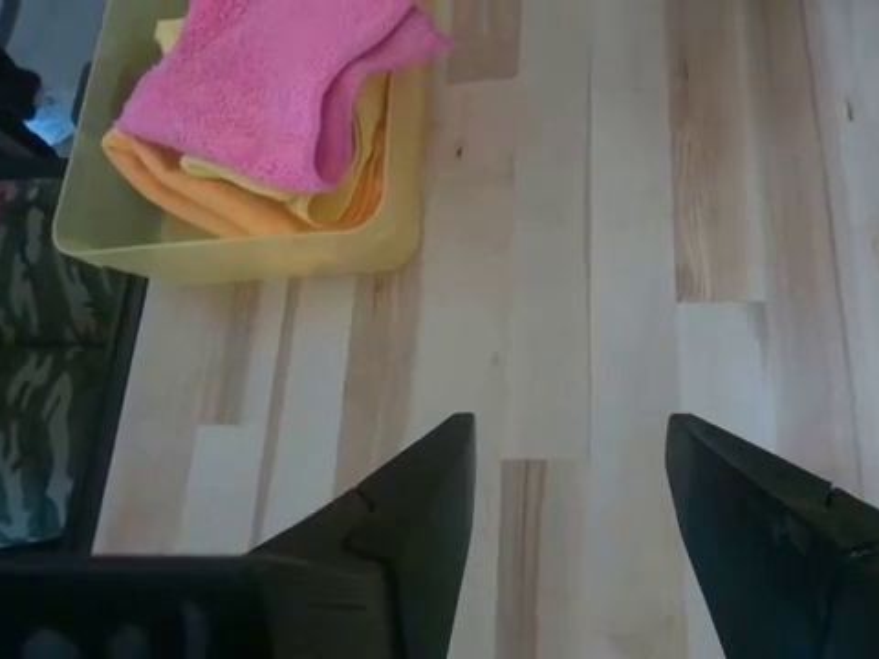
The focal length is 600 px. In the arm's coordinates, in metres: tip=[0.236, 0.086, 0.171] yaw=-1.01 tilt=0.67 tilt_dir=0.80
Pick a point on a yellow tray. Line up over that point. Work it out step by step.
Yellow tray: at (116, 231)
Spot straight below the gripper: (612, 482)
Gap right in the picture: about -0.271 m
Gap up in the picture: about 0.137 m
Picture right, in the arm's axes = (cos(yaw), sin(yaw)) = (cos(-1.01), sin(-1.01)) = (0.532, -0.847)
Picture up, in the arm's axes = (-sin(yaw), cos(yaw)) = (0.847, 0.532)
Move = gap right * picture right + gap up * picture up = -0.271 * (0.532, -0.847) + 0.137 * (0.847, 0.532) = (-0.028, 0.302) m
Target = tip + move = (0.236, 0.086) + (-0.028, 0.302) = (0.208, 0.388) m
Length of the move = sqrt((-0.028)^2 + 0.302^2) = 0.303 m
Already lined up (within 0.02 m)? 0.303 >= 0.02, so no
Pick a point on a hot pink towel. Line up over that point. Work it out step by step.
Hot pink towel: at (242, 101)
Spot straight below the gripper: (612, 482)
Gap right in the picture: about -0.165 m
Gap up in the picture: about 0.175 m
Picture right, in the arm's axes = (cos(yaw), sin(yaw)) = (cos(-1.01), sin(-1.01)) = (0.532, -0.847)
Picture up, in the arm's axes = (-sin(yaw), cos(yaw)) = (0.847, 0.532)
Move = gap right * picture right + gap up * picture up = -0.165 * (0.532, -0.847) + 0.175 * (0.847, 0.532) = (0.060, 0.233) m
Target = tip + move = (0.236, 0.086) + (0.060, 0.233) = (0.296, 0.319) m
Length of the move = sqrt(0.060^2 + 0.233^2) = 0.241 m
Already lined up (within 0.02 m)? 0.241 >= 0.02, so no
